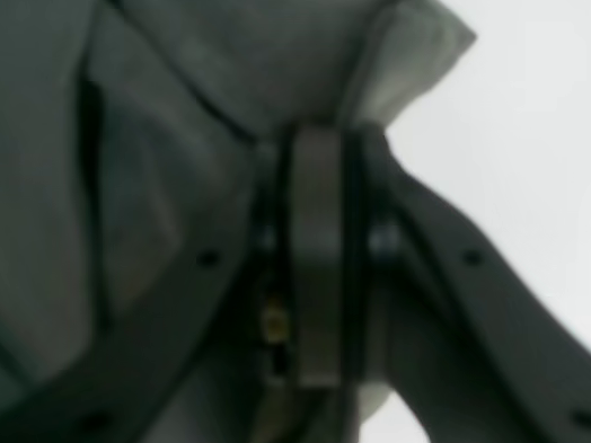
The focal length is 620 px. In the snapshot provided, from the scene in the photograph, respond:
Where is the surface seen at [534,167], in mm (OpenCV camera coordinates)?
(161, -36, 405)

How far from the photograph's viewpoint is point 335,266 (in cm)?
9.4

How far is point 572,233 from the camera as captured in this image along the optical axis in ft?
1.30

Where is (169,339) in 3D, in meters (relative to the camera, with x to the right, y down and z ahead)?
(-0.014, 0.013, 0.072)

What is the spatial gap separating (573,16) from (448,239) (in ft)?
1.44

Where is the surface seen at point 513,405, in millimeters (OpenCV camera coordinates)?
(22, 18, 61)

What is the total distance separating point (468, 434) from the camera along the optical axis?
74 mm

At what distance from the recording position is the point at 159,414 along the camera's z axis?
63mm

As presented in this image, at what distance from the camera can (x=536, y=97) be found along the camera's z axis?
0.42 meters

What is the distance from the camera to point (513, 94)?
418 mm

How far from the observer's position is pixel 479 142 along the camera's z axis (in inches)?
15.77

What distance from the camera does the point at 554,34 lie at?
44.0 centimetres

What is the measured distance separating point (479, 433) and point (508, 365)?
0.01 meters

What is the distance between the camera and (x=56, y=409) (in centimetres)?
6.3
